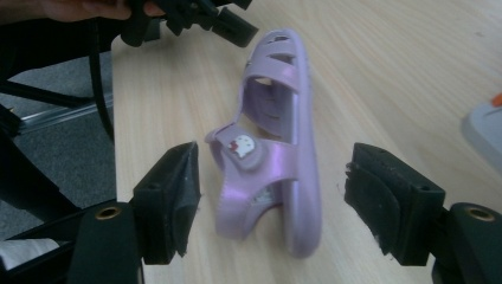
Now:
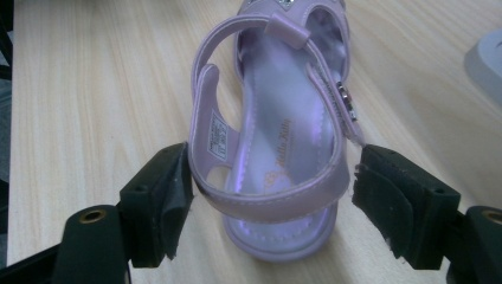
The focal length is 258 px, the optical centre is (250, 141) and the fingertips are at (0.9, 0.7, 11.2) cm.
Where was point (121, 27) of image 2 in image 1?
[194, 82]
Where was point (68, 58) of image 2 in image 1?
[155, 103]
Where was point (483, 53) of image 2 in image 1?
[474, 120]
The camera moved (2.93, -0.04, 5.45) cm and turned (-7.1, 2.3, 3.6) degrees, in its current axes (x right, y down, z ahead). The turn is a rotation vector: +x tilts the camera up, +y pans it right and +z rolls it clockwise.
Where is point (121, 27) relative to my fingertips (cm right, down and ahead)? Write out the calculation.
Same point in image 1: (194, 82)
Lens distortion: small
Corrected for the turn = (194, 82) rotated by (7.1, -2.3, -3.6) degrees = (176, 51)
Disparity in x = 176 - 121 = 55 px
Pixels from centre = 176 - 250 = -74 px
Depth = (focal length * move right - pixels from centre * move ahead) / disparity = (258 * 2.93 - (-74) * 5.45) / 55 = (755.94 - (-403.3)) / 55 = 1159.24 / 55 = 21.1 cm
Right of the camera ~ -10.7 cm
Down from the camera ~ -9.4 cm
From the fingertips = (right, down, depth) - fingertips = (-10.7, -9.4, 21.1) - (0.9, 0.7, 11.2) = (-11.6, -10.1, 9.9) cm
If I closed now, would that point be between the fingertips? no
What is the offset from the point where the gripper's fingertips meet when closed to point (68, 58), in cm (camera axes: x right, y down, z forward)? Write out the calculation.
Same point in image 1: (155, 103)
Lens distortion: small
Corrected for the turn = (155, 103) rotated by (7.1, -2.3, -3.6) degrees = (137, 75)
Disparity in x = 137 - 68 = 69 px
Pixels from centre = 137 - 250 = -113 px
Depth = (focal length * move right - pixels from centre * move ahead) / disparity = (258 * 2.93 - (-113) * 5.45) / 69 = (755.94 - (-615.85)) / 69 = 1371.79 / 69 = 19.9 cm
Right of the camera ~ -14.2 cm
Down from the camera ~ -6.5 cm
From the fingertips = (right, down, depth) - fingertips = (-14.2, -6.5, 19.9) - (0.9, 0.7, 11.2) = (-15.1, -7.2, 8.7) cm
If I closed now, would that point be between the fingertips? no
